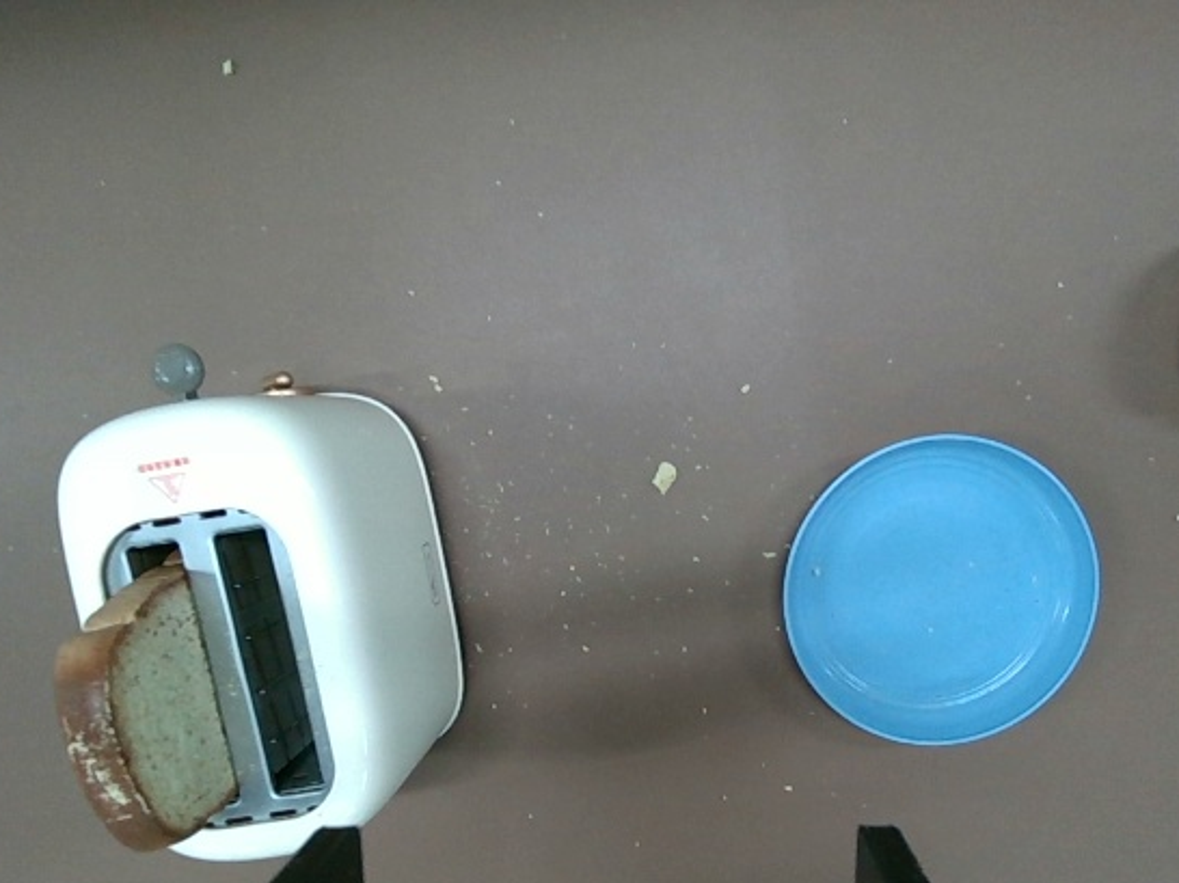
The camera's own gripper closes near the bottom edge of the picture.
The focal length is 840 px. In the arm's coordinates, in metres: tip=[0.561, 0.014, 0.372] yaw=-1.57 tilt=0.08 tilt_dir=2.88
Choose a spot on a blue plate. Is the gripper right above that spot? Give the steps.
Blue plate: at (944, 566)
Going straight down, the gripper lands at: (662, 528)
Error right in the image ≈ 0.180 m
Error up in the image ≈ -0.027 m
Image right, in the arm's axes = (cos(yaw), sin(yaw)) = (cos(-1.57), sin(-1.57)) = (0.001, -1.000)
Image up, in the arm's axes = (-sin(yaw), cos(yaw)) = (1.000, 0.001)
Move = error right × image right + error up × image up = 0.180 × (0.001, -1.000) + (-0.027) × (1.000, 0.001) = (-0.027, -0.180) m
New position = tip + move = (0.561, 0.014) + (-0.027, -0.180) = (0.534, -0.166) m
Distance to move = √((-0.027)² + (-0.180)²) = 0.182 m
Lined up (within 0.02 m)? 0.182 ≥ 0.02, so no
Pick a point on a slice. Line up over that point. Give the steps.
Slice: at (132, 678)
Going straight down, the gripper lands at: (662, 528)
Error right in the image ≈ -0.207 m
Error up in the image ≈ -0.020 m
Image right, in the arm's axes = (cos(yaw), sin(yaw)) = (cos(-1.57), sin(-1.57)) = (0.001, -1.000)
Image up, in the arm's axes = (-sin(yaw), cos(yaw)) = (1.000, 0.001)
Move = error right × image right + error up × image up = -0.207 × (0.001, -1.000) + (-0.020) × (1.000, 0.001) = (-0.020, 0.207) m
New position = tip + move = (0.561, 0.014) + (-0.020, 0.207) = (0.541, 0.221) m
Distance to move = √((-0.020)² + 0.207²) = 0.208 m
Lined up to begin with (within 0.02 m)? 0.208 ≥ 0.02, so no
